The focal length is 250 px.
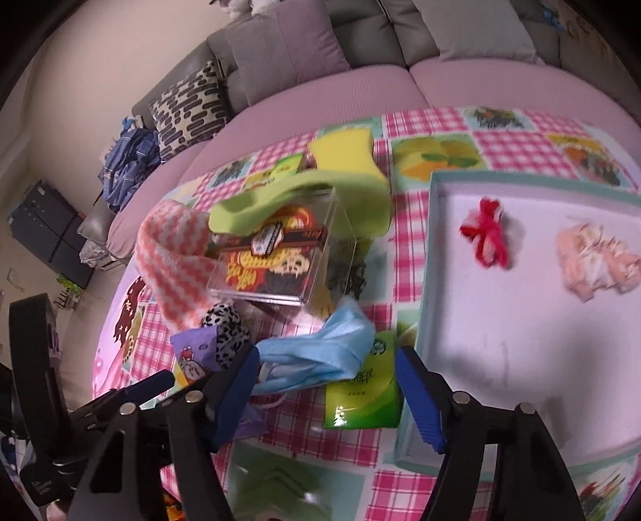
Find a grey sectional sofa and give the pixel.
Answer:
(371, 44)

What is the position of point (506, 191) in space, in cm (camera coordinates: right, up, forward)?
(17.2, 8.7, 17.5)

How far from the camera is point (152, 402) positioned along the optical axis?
0.231 m

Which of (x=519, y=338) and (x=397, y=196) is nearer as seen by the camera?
(x=519, y=338)

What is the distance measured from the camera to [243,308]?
24.7 centimetres

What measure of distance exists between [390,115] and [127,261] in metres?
1.496

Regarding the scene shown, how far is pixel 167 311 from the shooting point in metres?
0.210

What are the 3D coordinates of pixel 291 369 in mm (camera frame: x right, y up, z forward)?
(-21, -54, 146)

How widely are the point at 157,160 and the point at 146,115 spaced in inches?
16.39

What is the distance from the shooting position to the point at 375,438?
0.142 metres

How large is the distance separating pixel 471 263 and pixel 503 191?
0.293 feet

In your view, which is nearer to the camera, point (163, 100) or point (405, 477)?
point (405, 477)

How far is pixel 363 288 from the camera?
0.677ft

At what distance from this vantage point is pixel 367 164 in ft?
0.743

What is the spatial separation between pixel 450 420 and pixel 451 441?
0.010 metres

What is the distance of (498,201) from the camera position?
0.154 meters

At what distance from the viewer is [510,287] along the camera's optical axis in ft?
0.484

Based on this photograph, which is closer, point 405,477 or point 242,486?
point 405,477
